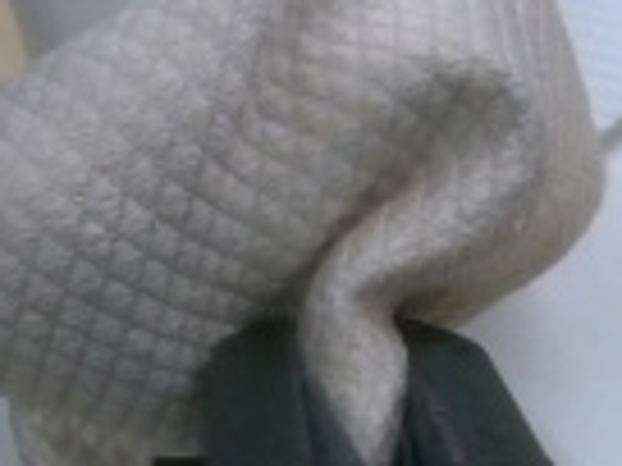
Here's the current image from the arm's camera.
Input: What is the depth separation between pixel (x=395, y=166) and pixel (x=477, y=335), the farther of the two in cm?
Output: 3.6
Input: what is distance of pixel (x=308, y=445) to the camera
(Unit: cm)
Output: 7.8
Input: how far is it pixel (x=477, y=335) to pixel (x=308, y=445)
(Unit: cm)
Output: 5.6
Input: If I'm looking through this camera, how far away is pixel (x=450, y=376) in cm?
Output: 8.8
